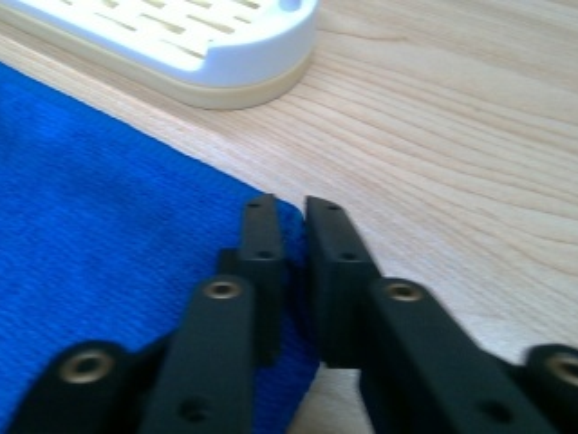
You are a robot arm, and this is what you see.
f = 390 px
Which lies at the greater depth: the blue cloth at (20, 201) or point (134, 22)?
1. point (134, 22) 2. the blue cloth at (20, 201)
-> 1
